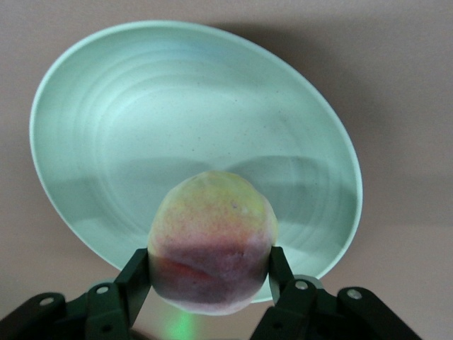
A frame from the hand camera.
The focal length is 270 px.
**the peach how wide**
It's about 62 millimeters across.

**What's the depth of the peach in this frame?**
Roughly 128 millimeters from the viewpoint.

